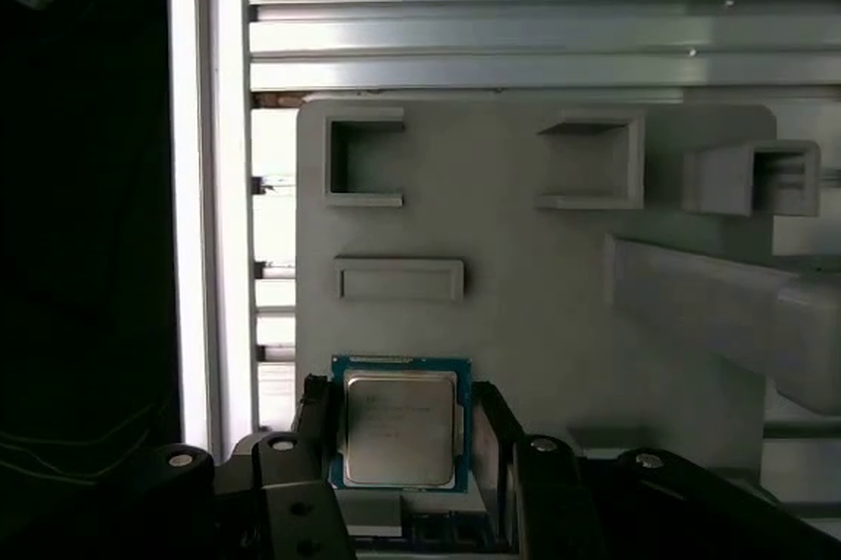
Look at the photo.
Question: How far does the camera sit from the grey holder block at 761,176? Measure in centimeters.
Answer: I'd say 24.4 centimeters.

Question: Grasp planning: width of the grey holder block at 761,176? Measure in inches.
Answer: Roughly 1.1 inches.

